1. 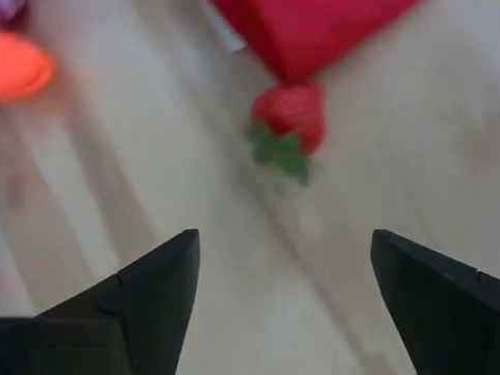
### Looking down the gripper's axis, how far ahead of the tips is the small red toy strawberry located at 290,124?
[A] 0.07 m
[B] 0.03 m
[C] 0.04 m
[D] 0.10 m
[C] 0.04 m

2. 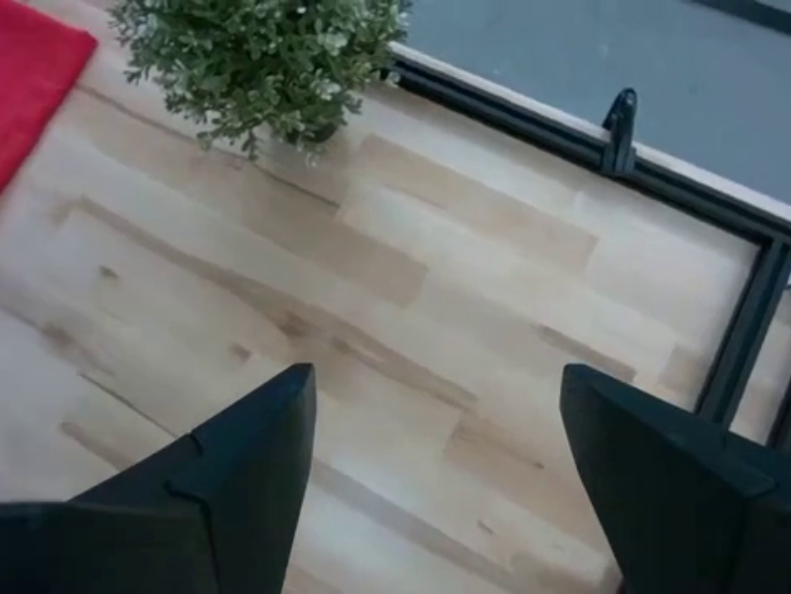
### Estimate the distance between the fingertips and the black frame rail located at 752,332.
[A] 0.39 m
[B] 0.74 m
[A] 0.39 m

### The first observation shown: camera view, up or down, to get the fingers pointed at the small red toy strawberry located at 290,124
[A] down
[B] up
[B] up

